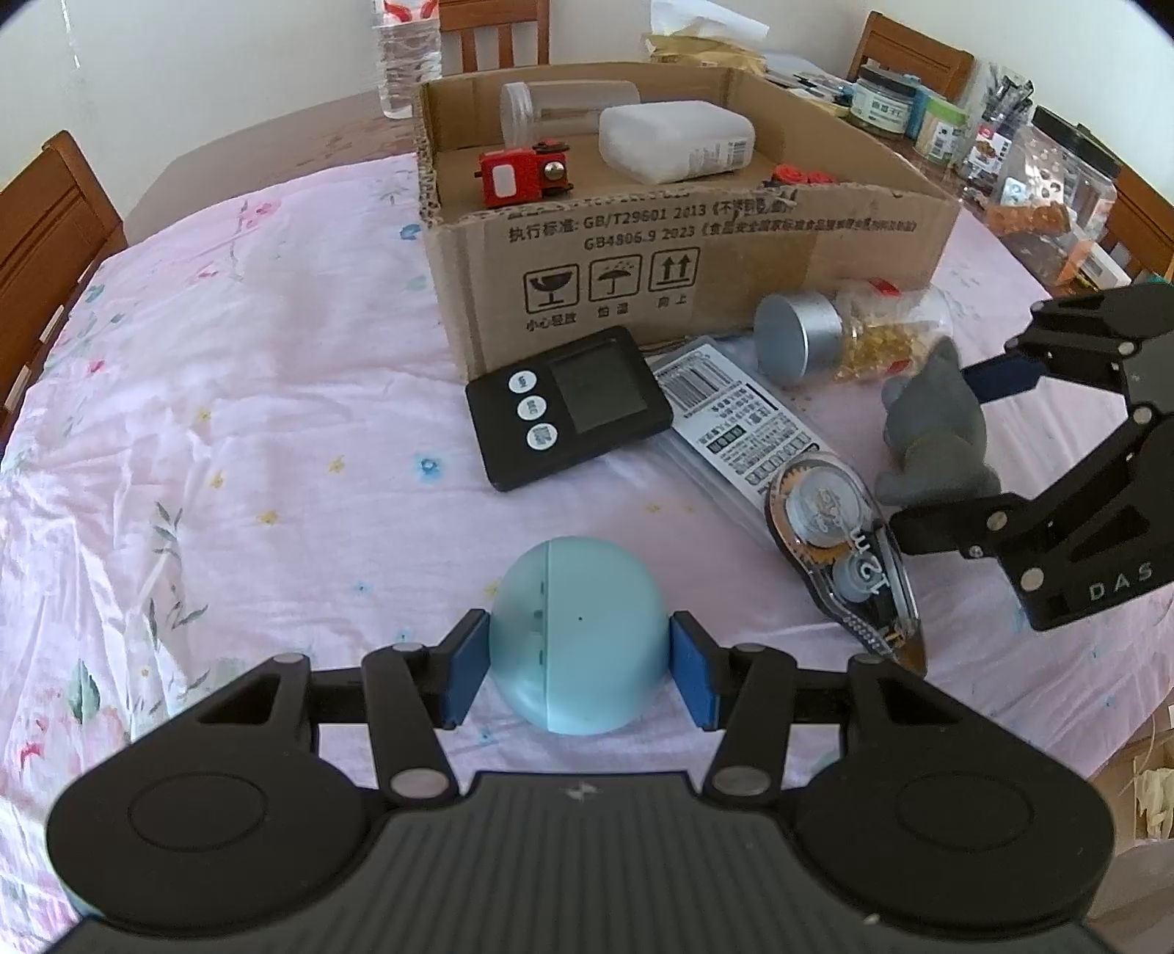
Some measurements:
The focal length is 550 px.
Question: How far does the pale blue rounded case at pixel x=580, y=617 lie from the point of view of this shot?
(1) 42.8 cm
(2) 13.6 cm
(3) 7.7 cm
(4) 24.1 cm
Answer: 2

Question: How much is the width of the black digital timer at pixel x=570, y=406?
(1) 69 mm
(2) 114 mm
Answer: 1

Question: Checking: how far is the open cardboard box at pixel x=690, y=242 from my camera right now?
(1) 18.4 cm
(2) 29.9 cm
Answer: 1

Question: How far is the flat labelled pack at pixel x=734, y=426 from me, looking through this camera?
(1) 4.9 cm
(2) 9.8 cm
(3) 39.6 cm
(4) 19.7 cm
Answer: 4

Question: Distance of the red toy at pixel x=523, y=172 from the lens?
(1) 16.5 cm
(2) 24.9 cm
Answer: 2

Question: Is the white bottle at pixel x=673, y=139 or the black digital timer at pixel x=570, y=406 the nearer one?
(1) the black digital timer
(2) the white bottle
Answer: 1

